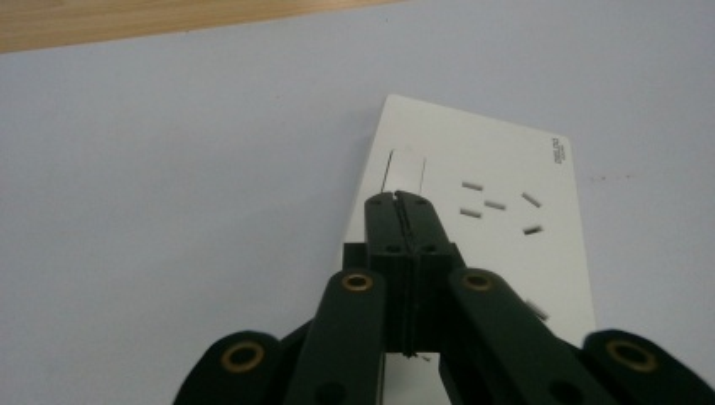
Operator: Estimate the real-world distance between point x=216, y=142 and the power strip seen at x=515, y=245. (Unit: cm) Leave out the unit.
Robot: 13.4
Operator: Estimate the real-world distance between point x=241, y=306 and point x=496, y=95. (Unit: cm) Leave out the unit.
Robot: 17.5
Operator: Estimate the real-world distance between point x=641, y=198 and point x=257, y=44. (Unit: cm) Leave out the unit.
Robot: 22.0
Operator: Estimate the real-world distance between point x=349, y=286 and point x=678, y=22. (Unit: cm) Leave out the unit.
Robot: 36.3
